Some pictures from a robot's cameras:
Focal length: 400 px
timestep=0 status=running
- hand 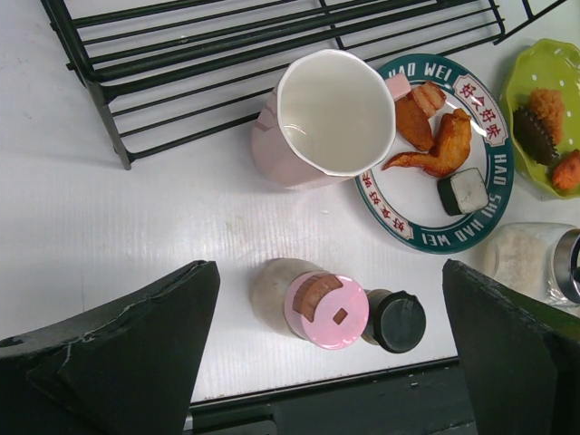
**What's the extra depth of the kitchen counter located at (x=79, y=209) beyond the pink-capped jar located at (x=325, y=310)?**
I'd say 0.065 m.

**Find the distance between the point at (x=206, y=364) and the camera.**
0.320 m or so.

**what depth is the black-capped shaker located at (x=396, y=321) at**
0.255 m from the camera.

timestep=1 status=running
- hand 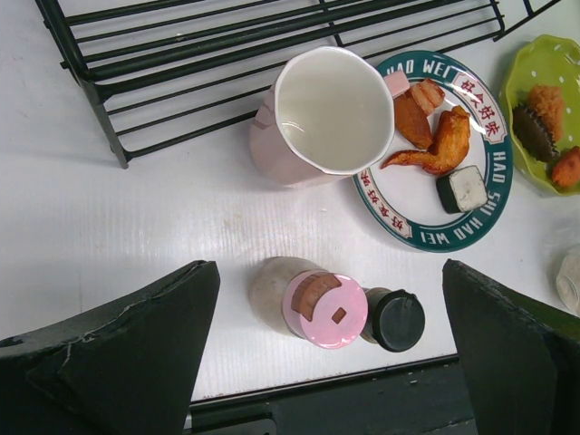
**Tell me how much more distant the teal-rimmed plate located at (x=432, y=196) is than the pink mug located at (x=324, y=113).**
Roughly 0.081 m.

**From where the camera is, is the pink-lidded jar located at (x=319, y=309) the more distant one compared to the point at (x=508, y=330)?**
Yes.

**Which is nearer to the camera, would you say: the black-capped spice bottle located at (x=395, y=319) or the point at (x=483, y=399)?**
Looks like the point at (x=483, y=399).

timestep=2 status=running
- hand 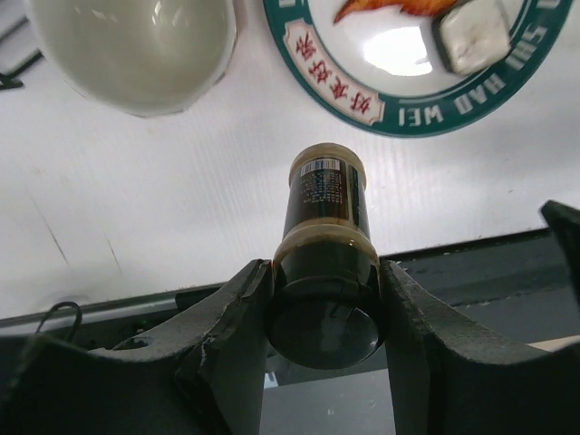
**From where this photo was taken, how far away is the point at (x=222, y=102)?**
Somewhere near 0.289 m.

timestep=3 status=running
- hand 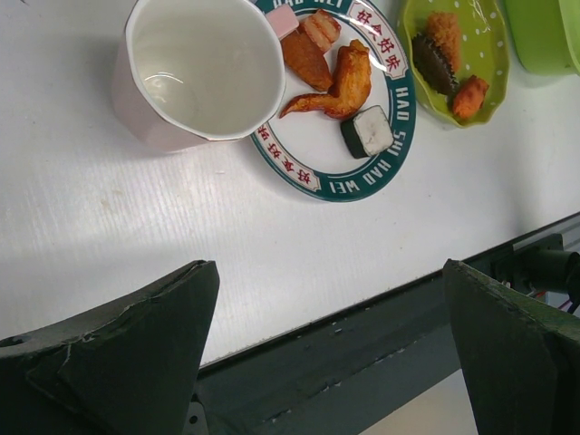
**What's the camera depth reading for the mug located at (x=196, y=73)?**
Roughly 0.282 m from the viewpoint.

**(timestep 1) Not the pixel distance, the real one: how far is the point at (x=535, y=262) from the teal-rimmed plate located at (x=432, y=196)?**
~0.168 m

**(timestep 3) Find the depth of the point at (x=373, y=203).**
Its depth is about 0.408 m.

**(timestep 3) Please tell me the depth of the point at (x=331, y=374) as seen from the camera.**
Its depth is about 0.386 m.

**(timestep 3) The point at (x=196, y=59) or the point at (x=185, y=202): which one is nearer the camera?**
The point at (x=196, y=59) is closer.

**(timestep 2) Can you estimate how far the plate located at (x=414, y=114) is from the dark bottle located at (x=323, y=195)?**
Just about 0.149 m.

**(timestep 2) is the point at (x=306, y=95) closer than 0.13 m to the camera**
No.

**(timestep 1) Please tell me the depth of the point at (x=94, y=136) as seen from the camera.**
I'd say 0.307 m.

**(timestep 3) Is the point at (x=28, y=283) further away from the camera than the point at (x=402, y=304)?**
No.

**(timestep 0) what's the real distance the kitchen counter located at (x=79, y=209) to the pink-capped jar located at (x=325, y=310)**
Somewhere around 0.197 m.

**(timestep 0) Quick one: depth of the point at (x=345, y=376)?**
The point at (x=345, y=376) sits about 0.361 m away.

